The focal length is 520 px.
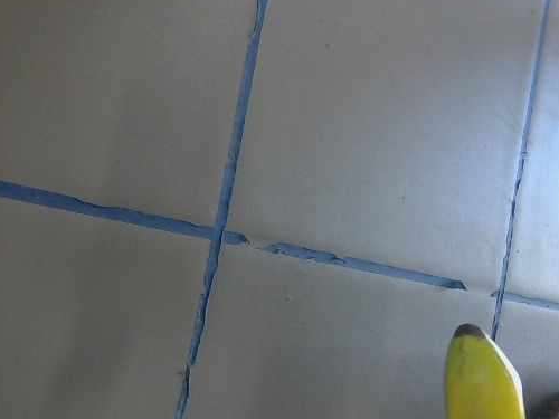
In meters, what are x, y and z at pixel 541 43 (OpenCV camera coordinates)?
(0.330, -0.210, 0.671)

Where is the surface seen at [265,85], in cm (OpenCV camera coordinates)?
(-1.2, -10.2, 43.3)

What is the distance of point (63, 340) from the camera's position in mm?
343

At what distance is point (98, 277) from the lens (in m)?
0.356

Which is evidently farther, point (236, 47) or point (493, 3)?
point (493, 3)

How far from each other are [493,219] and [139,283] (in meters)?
0.433

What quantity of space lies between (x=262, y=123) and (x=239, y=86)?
0.035 m

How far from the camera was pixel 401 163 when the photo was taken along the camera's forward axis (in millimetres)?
529

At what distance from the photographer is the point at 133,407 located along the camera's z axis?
371 mm

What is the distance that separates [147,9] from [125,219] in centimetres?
15.1

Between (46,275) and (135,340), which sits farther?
(135,340)

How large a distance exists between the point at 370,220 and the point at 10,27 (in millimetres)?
338

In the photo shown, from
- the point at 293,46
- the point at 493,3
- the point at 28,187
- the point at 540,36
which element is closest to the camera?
the point at 28,187

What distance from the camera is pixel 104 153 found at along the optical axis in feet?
1.173

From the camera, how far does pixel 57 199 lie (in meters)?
0.340

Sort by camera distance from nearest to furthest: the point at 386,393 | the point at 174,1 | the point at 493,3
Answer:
the point at 174,1 < the point at 386,393 < the point at 493,3

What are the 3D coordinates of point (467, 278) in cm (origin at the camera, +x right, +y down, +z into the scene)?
(21.3, 7.9, 59.5)

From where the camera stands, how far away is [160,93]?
38.0cm

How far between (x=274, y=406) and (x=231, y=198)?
0.602 ft

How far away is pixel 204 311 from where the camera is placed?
403 millimetres

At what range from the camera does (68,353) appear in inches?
13.57

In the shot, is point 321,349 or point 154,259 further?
point 321,349

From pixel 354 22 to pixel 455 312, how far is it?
0.328 meters
